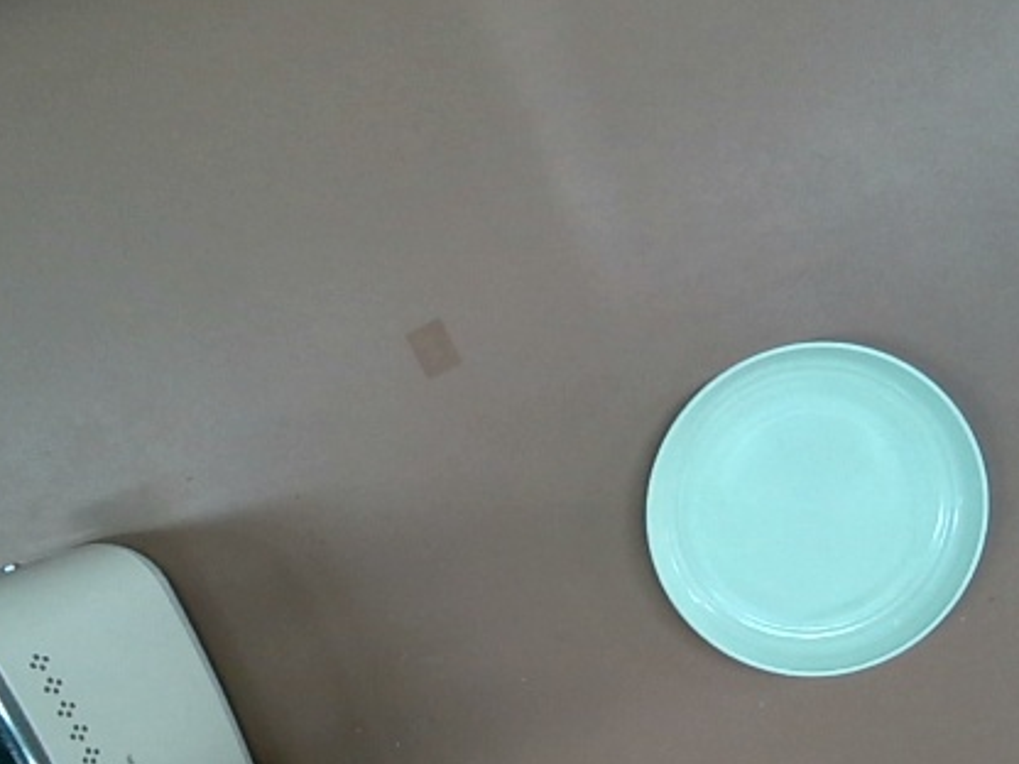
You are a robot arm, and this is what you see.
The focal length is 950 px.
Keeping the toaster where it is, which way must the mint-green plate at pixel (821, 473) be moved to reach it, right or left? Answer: left
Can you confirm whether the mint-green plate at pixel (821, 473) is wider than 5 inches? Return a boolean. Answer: true
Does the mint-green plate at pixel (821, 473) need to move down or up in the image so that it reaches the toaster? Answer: down
